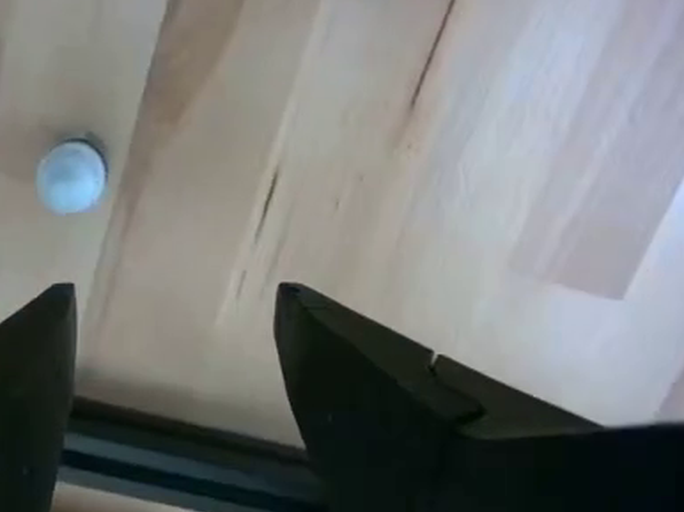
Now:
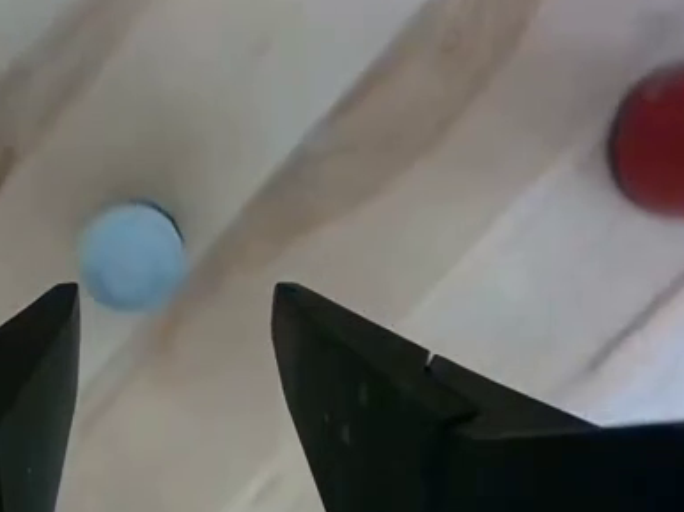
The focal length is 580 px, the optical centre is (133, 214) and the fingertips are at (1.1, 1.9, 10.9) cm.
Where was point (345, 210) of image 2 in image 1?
[205, 78]
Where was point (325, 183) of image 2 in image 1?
[183, 68]
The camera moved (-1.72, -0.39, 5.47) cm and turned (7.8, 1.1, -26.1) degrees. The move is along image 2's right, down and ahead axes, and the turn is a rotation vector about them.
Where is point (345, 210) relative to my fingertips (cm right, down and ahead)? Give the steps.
Same point in image 1: (205, 78)
Lens distortion: small
With the camera's turn undone = (205, 78) rotated by (-7.8, -1.1, 26.1) degrees = (227, 199)
Disparity in x = 227 − 345 = -118 px
Pixels from centre = 227 − 133 = 94 px
Depth = (focal length × move right − pixels from centre × move ahead) / disparity = (580 × (-1.72) − 94 × 5.47) / (-118) = (-997.6 − 514.18) / (-118) = -1511.78 / (-118) = 12.8 cm
Right of the camera = (x − centre x) × depth / focal length = (345 − 133) × 12.8 / 580 = 4.7 cm
Down from the camera = (y − centre y) × depth / focal length = (210 − 214) × 12.8 / 580 = -0.1 cm
From the fingertips = (right, down, depth) − fingertips = (4.7, -0.1, 12.8) − (1.1, 1.9, 10.9) = (3.6, -2.0, 1.9) cm
Is that point where the fingertips would close? no
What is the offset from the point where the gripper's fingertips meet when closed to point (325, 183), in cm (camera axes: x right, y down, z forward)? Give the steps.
Same point in image 1: (183, 68)
Lens distortion: small
With the camera's turn undone = (183, 68) rotated by (-7.8, -1.1, 26.1) degrees = (212, 181)
Disparity in x = 212 − 325 = -113 px
Pixels from centre = 212 − 133 = 79 px
Depth = (focal length × move right − pixels from centre × move ahead) / disparity = (580 × (-1.72) − 79 × 5.47) / (-113) = (-997.6 − 432.13) / (-113) = -1429.73 / (-113) = 12.7 cm
Right of the camera = (x − centre x) × depth / focal length = (325 − 133) × 12.7 / 580 = 4.2 cm
Down from the camera = (y − centre y) × depth / focal length = (183 − 214) × 12.7 / 580 = -0.7 cm
From the fingertips = (right, down, depth) − fingertips = (4.2, -0.7, 12.7) − (1.1, 1.9, 10.9) = (3.1, -2.6, 1.8) cm
Is that point where the fingertips would close? no
